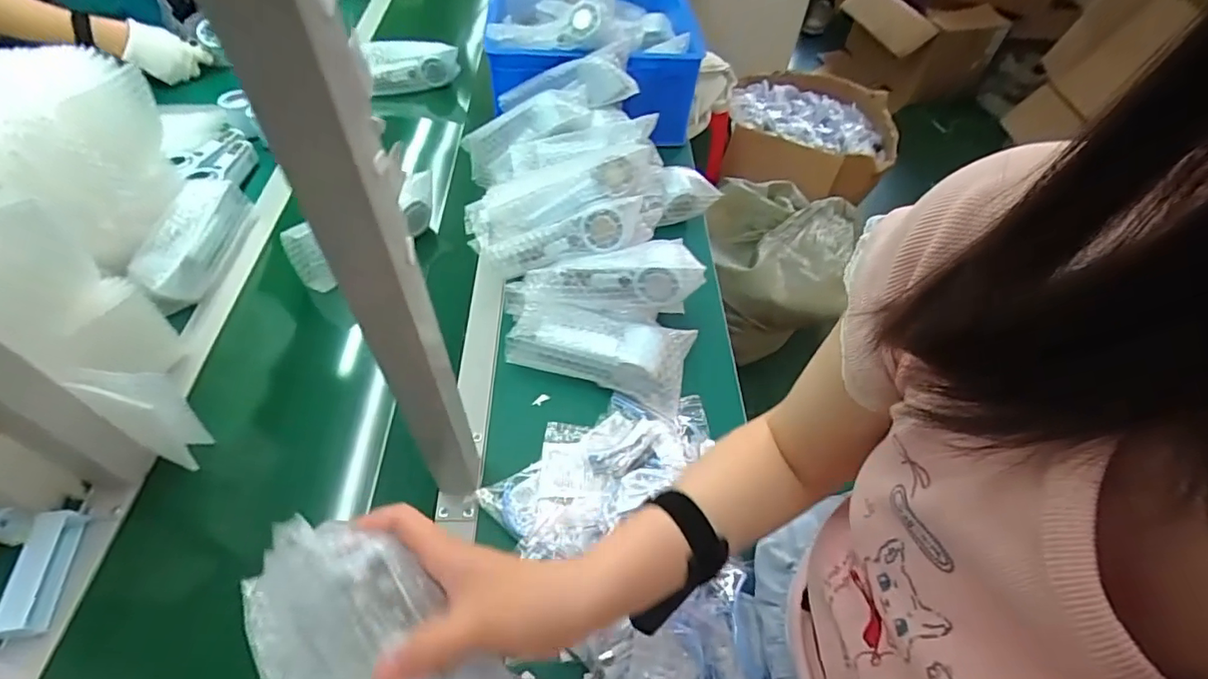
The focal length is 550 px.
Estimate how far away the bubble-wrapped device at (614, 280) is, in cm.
65.9
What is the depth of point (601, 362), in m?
0.625
